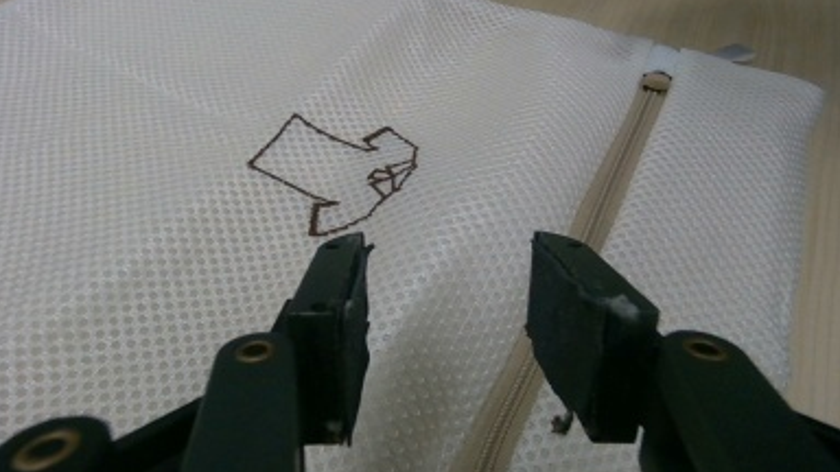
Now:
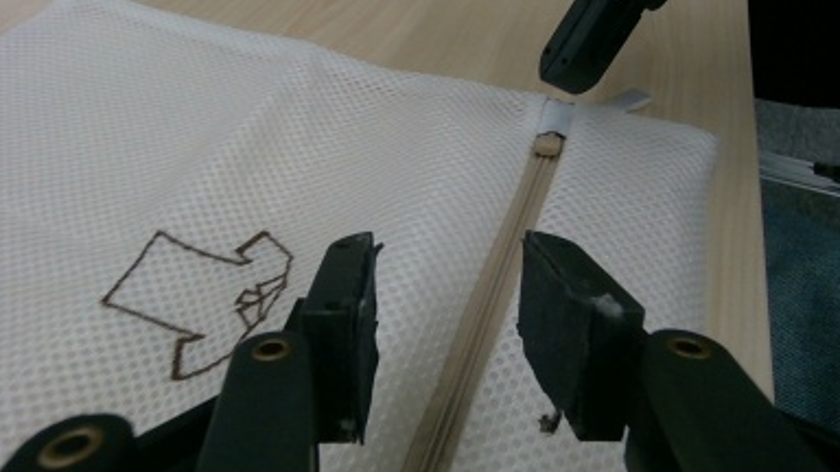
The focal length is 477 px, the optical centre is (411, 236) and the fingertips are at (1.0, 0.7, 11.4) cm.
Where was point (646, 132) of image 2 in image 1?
[752, 80]
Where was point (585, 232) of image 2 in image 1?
[692, 161]
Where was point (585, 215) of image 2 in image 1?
[691, 146]
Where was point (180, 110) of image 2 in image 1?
[306, 19]
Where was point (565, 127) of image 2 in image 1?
[671, 70]
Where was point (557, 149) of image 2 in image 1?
[665, 84]
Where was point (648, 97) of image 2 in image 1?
[751, 52]
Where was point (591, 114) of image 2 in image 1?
[697, 61]
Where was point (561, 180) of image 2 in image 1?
[668, 114]
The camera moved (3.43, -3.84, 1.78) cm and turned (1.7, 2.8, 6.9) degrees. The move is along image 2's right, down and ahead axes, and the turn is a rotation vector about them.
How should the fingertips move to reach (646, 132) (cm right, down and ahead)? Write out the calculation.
In image 1: (752, 80)
Lens distortion: small
Corrected for the turn = (752, 80) rotated by (-1.7, -2.8, -6.9) degrees = (696, 63)
Parallax in y = 63 − 132 = -69 px
Pixels from centre = 63 − 236 = -173 px
Depth = (focal length × move down − pixels from centre × move ahead) ÷ parallax = (477 × (-3.84) − (-173) × 1.78) ÷ (-69) = (-1831.68 − (-307.94)) ÷ (-69) = -1523.74 ÷ (-69) = 22.1 cm
Right of the camera = (x − centre x) × depth ÷ focal length = (646 − 411) × 22.1 ÷ 477 = 10.9 cm
Down from the camera = (y − centre y) × depth ÷ focal length = (132 − 236) × 22.1 ÷ 477 = -4.8 cm
From the fingertips = (right, down, depth) − fingertips = (10.9, -4.8, 22.1) − (1.0, 0.7, 11.4) = (9.9, -5.5, 10.7) cm
Between the fingers? no
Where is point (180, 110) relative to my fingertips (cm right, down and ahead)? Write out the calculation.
In image 1: (306, 19)
Lens distortion: small
Corrected for the turn = (306, 19) rotated by (-1.7, -2.8, -6.9) degrees = (258, 49)
Parallax in x = 258 − 180 = 78 px
Pixels from centre = 258 − 411 = -153 px
Depth = (focal length × move right − pixels from centre × move ahead) ÷ parallax = (477 × 3.43 − (-153) × 1.78) ÷ 78 = (1636.11 − (-272.34)) ÷ 78 = 1908.45 ÷ 78 = 24.5 cm
Right of the camera = (x − centre x) × depth ÷ focal length = (180 − 411) × 24.5 ÷ 477 = -11.9 cm
Down from the camera = (y − centre y) × depth ÷ focal length = (110 − 236) × 24.5 ÷ 477 = -6.5 cm
From the fingertips = (right, down, depth) − fingertips = (-11.9, -6.5, 24.5) − (1.0, 0.7, 11.4) = (-12.9, -7.2, 13.1) cm
Between the fingers? no
